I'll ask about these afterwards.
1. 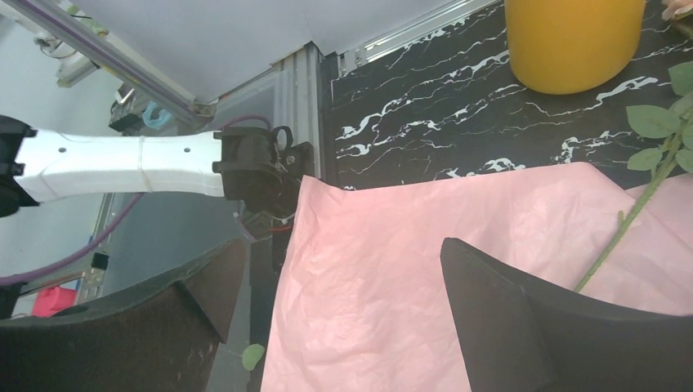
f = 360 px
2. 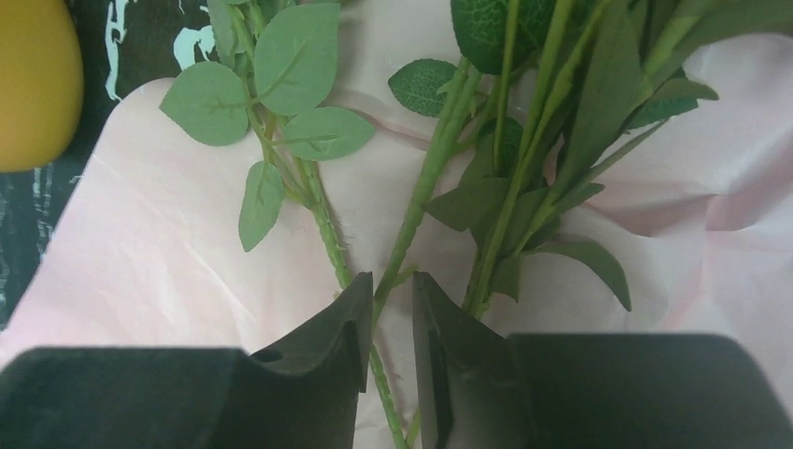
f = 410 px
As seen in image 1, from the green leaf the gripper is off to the left.
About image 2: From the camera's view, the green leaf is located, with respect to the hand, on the left.
